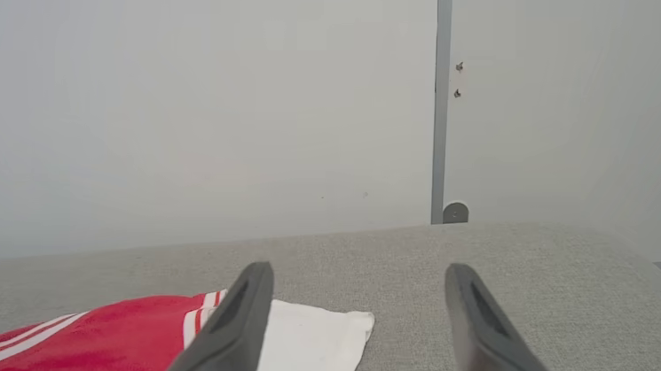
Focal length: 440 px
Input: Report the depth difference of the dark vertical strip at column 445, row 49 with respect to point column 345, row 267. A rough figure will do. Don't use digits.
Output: two hundred twenty-seven millimetres
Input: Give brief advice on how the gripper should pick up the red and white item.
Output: Pinch a loose fold gently.
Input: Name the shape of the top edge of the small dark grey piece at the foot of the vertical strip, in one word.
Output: Rounded
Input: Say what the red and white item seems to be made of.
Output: It seems to be made of soft fabric.
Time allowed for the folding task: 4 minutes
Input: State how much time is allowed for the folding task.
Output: 4 minutes
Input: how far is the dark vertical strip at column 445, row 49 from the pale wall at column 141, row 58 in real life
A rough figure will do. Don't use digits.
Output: three hundred eighty-eight millimetres
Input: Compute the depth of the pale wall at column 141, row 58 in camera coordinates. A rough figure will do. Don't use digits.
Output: five hundred fifty-eight millimetres
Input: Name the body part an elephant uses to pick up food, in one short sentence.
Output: An elephant picks up food with its trunk.
